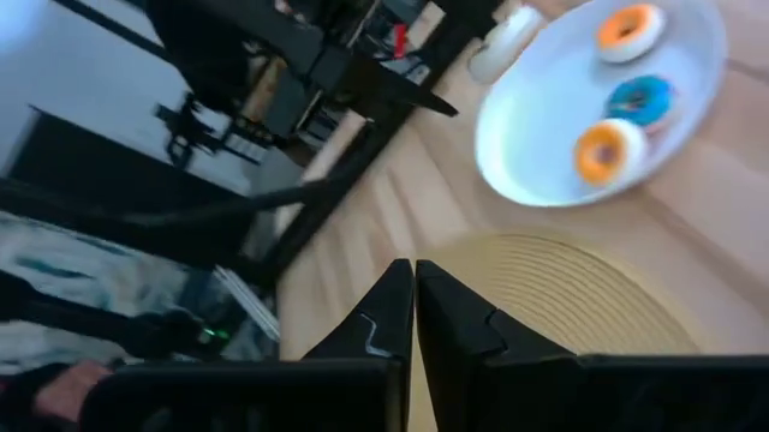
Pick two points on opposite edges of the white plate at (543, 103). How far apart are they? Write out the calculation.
Physical size ≈ 19.5 cm
Edge pixels: (483, 103), (709, 103)
Size in pixels = 709 − 483 = 226 px
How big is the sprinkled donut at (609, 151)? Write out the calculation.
Physical size ≈ 4.6 cm
Edge pixels: (610, 119), (610, 184)
Size in pixels = 184 − 119 = 65 px
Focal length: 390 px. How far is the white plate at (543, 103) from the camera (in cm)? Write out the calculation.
Distance from the camera = focal length × physical size ÷ size in pixels = 390 × 19.5 ÷ 226 = 33.7 cm
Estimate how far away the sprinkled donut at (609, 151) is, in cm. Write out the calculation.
Distance from the camera = focal length × physical size ÷ size in pixels = 390 × 4.6 ÷ 65 = 27.6 cm
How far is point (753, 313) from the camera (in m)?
0.20
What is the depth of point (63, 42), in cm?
252.5
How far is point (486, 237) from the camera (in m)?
0.37
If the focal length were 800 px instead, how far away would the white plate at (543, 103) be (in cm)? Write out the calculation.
Distance from the camera = focal length × physical size ÷ size in pixels = 800 × 19.5 ÷ 226 = 69.0 cm
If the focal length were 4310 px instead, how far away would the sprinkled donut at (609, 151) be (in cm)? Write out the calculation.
Distance from the camera = focal length × physical size ÷ size in pixels = 4310 × 4.6 ÷ 65 = 305.0 cm
